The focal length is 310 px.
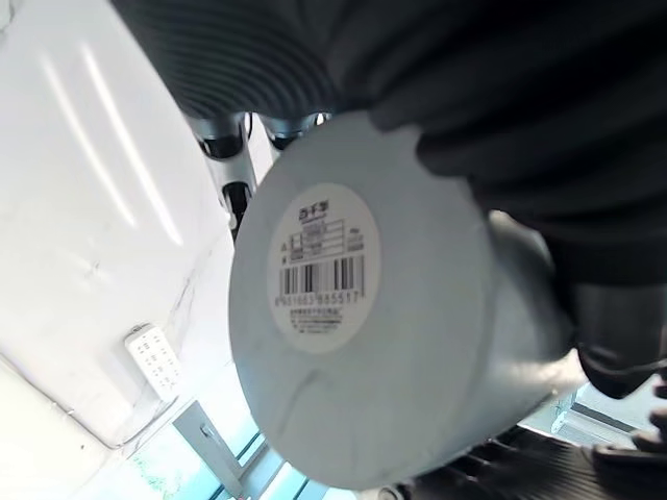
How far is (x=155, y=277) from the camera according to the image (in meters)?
0.666

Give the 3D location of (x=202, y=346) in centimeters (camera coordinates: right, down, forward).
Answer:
(-36.1, 22.4, 81.3)

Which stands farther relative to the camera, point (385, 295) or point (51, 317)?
point (51, 317)

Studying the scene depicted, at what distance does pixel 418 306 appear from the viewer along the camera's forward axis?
0.069 meters

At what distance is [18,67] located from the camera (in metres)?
0.419

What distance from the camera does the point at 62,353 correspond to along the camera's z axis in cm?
54.7

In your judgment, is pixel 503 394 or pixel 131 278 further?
pixel 131 278

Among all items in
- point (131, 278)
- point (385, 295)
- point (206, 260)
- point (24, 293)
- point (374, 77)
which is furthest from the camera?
point (206, 260)

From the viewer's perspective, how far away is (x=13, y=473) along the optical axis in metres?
0.516

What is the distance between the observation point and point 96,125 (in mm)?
517

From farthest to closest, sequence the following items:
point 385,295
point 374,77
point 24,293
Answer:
point 24,293
point 385,295
point 374,77

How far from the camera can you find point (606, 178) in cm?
4.9

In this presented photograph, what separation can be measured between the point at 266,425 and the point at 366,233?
0.065 meters

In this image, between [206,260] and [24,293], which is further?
[206,260]

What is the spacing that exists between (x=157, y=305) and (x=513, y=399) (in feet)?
2.478

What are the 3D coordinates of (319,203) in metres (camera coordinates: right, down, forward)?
(-0.006, -0.014, 0.082)

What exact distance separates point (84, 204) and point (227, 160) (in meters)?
0.573

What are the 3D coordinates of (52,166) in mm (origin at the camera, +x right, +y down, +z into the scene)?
(-450, -144, 487)

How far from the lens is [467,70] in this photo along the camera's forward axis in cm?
4.8

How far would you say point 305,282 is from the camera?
8.6 centimetres

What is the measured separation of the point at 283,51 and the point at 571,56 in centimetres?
5.2

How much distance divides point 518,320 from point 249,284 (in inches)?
2.99

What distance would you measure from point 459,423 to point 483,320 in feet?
0.072
